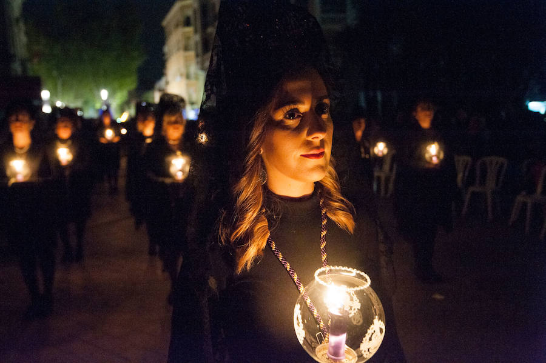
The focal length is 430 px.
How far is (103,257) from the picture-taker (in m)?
6.66

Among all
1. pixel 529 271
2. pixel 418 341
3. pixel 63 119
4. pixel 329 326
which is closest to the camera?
pixel 329 326

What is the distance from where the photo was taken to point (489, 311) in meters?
4.62

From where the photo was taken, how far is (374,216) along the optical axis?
1.81 meters

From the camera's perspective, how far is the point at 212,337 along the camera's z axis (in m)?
1.57

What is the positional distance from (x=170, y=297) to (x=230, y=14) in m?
4.09

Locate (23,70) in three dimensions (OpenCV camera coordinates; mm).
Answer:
(-19333, -8598, 33469)

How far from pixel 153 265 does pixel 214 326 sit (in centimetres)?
500

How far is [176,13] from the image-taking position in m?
61.6

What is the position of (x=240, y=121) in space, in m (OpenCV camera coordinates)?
(-0.13, -0.24, 1.69)

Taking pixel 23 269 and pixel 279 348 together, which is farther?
pixel 23 269

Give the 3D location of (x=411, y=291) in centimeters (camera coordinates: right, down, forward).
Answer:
(165, 131, 516)

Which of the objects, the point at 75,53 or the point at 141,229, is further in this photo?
the point at 75,53

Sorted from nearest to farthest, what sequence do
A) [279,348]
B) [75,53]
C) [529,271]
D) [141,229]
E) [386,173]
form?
[279,348] < [529,271] < [141,229] < [386,173] < [75,53]

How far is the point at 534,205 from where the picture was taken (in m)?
7.95

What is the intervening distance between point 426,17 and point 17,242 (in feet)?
37.9

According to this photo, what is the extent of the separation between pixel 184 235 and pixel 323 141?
0.67 m

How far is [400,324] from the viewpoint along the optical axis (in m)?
4.37

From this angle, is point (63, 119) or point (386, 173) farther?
point (386, 173)

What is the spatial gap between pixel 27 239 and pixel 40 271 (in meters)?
2.03

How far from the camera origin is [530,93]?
40.1 feet

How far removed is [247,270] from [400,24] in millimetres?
13084

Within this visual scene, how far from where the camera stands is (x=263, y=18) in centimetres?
157
